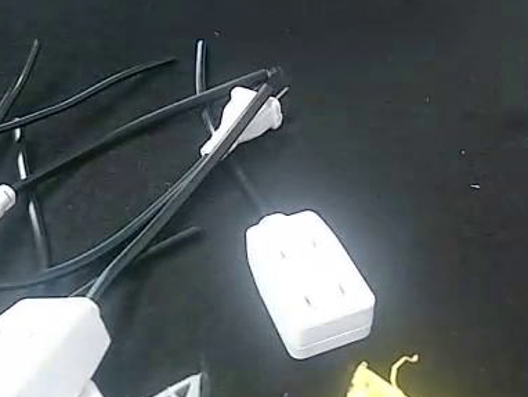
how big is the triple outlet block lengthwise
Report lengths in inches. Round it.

2 inches

